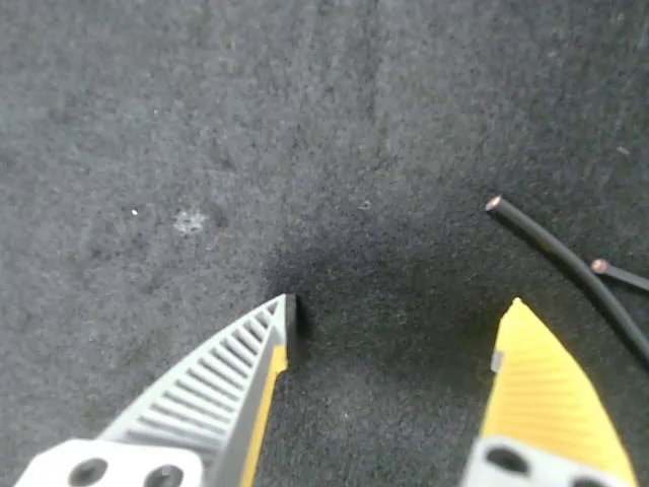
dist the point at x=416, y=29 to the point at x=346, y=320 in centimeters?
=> 6.9 cm
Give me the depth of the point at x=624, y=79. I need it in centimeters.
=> 10.0 cm
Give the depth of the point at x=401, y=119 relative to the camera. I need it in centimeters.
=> 10.4 cm
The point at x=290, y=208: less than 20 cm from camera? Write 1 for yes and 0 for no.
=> 1
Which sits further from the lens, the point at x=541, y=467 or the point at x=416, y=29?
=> The point at x=416, y=29
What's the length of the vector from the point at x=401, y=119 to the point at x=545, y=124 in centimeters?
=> 3.2 cm
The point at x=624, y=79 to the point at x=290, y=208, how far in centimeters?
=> 7.9 cm
